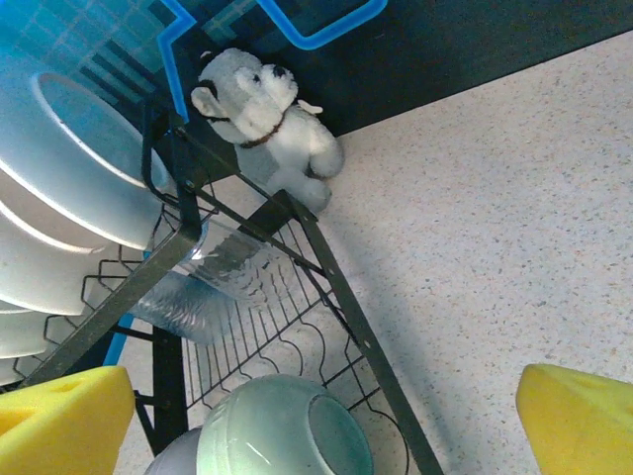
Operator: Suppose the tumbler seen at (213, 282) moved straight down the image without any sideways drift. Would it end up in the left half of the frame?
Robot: Yes
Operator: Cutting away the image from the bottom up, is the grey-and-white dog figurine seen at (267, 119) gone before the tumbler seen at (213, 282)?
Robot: No
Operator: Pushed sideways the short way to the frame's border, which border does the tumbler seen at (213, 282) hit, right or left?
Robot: Left
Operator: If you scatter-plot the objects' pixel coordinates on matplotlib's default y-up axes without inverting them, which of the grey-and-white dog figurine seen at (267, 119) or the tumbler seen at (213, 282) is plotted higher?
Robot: The tumbler
